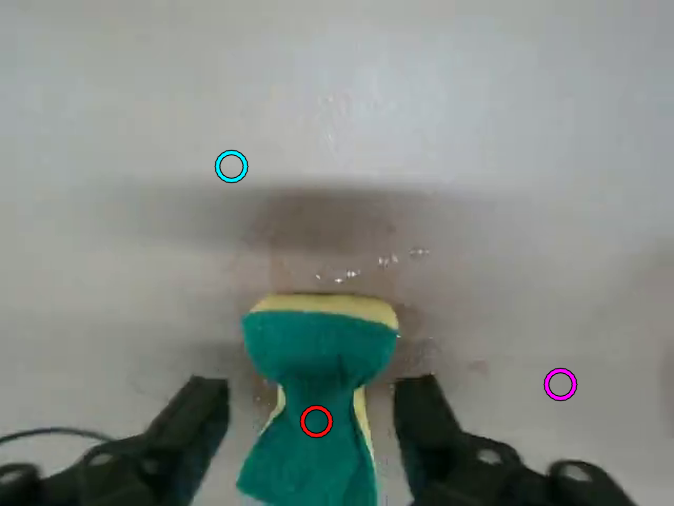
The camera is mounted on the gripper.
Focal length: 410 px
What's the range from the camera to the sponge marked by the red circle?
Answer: about 18.0 cm
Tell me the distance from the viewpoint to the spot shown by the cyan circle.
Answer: about 19.2 cm
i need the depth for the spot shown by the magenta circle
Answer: about 20.7 cm
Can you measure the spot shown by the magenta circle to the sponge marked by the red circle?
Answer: about 12.7 cm
